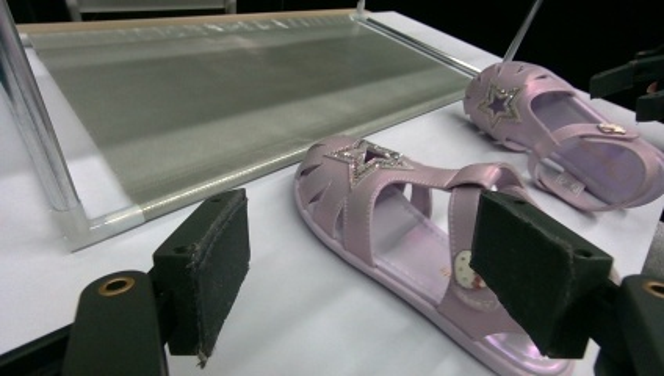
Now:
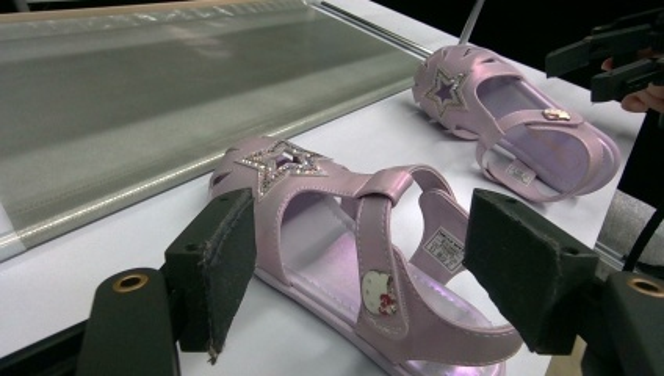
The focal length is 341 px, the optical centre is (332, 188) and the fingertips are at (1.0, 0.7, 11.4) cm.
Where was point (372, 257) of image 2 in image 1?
[464, 239]
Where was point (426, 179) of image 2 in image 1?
[504, 176]
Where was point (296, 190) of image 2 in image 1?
[388, 181]
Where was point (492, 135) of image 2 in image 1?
[546, 146]
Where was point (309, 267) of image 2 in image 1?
[389, 252]
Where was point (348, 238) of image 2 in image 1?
[420, 230]
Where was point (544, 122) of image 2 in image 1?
[599, 135]
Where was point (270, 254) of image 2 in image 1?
[359, 237]
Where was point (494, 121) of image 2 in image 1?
[548, 133]
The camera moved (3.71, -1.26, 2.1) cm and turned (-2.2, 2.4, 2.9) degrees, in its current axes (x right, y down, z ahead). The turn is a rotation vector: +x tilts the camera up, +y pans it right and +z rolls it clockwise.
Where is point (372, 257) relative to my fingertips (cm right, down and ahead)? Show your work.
Match in image 1: (464, 239)
Lens distortion: small
Corrected for the turn = (464, 239) rotated by (2.2, -2.4, -2.9) degrees = (449, 219)
Disparity in x = 449 − 372 = 77 px
Pixels from centre = 449 − 332 = 117 px
Depth = (focal length × move right − pixels from centre × move ahead) ÷ disparity = (341 × 3.71 − 117 × 2.1) ÷ 77 = (1265.11 − 245.7) ÷ 77 = 1019.41 ÷ 77 = 13.2 cm
Right of the camera = (x − centre x) × depth ÷ focal length = (372 − 332) × 13.2 ÷ 341 = 1.5 cm
Down from the camera = (y − centre y) × depth ÷ focal length = (257 − 188) × 13.2 ÷ 341 = 2.7 cm
Offset = (right, down, depth) − fingertips = (1.5, 2.7, 13.2) − (1.0, 0.7, 11.4) = (0.5, 2.0, 1.8) cm
Would closing now pinch that exact spot? no
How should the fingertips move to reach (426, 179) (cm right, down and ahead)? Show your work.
Match in image 1: (504, 176)
Lens distortion: small
Corrected for the turn = (504, 176) rotated by (2.2, -2.4, -2.9) degrees = (486, 155)
Disparity in x = 486 − 426 = 60 px
Pixels from centre = 486 − 332 = 154 px
Depth = (focal length × move right − pixels from centre × move ahead) ÷ disparity = (341 × 3.71 − 154 × 2.1) ÷ 60 = (1265.11 − 323.4) ÷ 60 = 941.71 ÷ 60 = 15.7 cm
Right of the camera = (x − centre x) × depth ÷ focal length = (426 − 332) × 15.7 ÷ 341 = 4.3 cm
Down from the camera = (y − centre y) × depth ÷ focal length = (179 − 188) × 15.7 ÷ 341 = -0.4 cm
Offset = (right, down, depth) − fingertips = (4.3, -0.4, 15.7) − (1.0, 0.7, 11.4) = (3.3, -1.1, 4.3) cm
Would closing now pinch that exact spot? no
